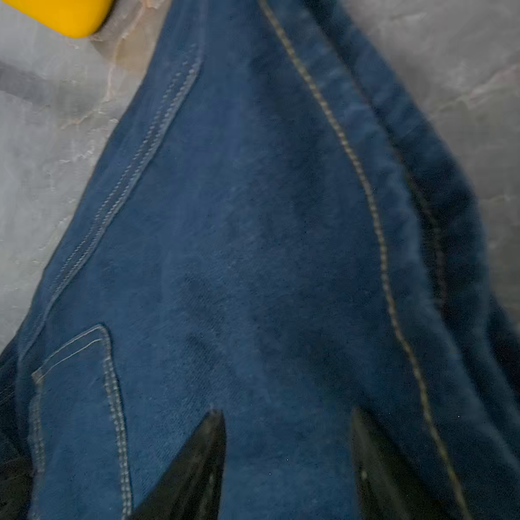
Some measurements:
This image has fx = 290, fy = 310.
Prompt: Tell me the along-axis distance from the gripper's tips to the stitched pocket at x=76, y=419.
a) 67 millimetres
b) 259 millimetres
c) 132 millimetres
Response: a

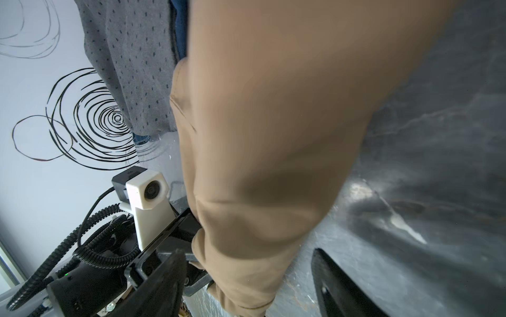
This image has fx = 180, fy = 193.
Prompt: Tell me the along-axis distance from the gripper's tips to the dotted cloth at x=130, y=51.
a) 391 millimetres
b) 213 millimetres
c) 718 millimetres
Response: b

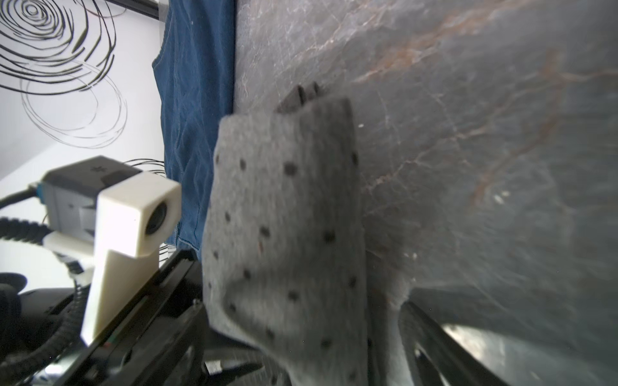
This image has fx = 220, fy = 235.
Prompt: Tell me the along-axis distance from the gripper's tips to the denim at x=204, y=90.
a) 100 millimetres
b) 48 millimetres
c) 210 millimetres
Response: c

